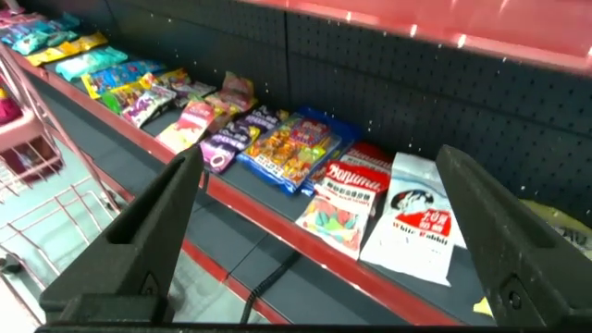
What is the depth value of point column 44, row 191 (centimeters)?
130.9 cm
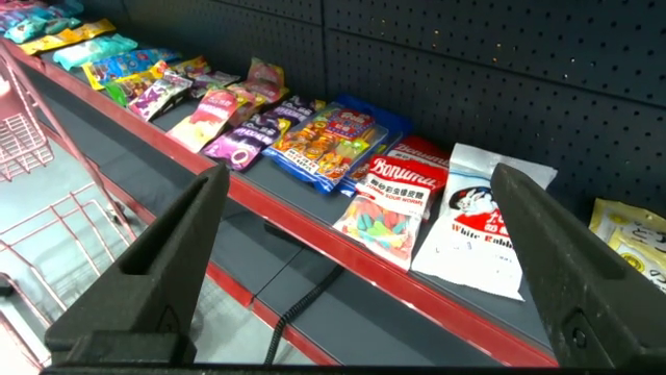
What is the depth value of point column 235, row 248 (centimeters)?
96.9 cm
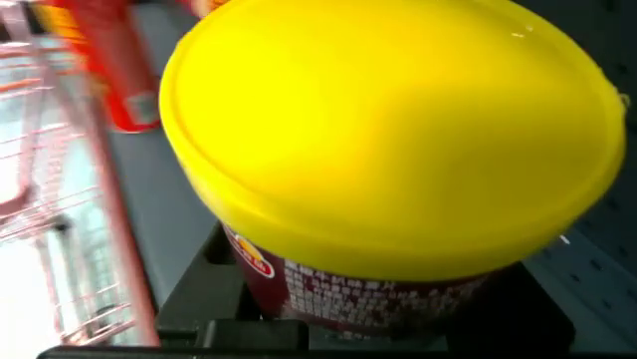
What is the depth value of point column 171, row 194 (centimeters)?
30.2 cm
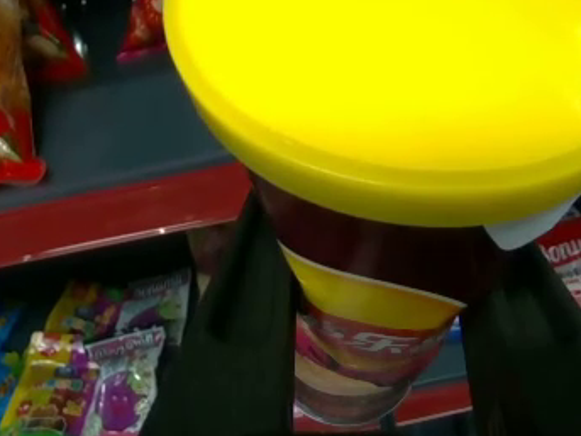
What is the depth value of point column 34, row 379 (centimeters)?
75.4 cm
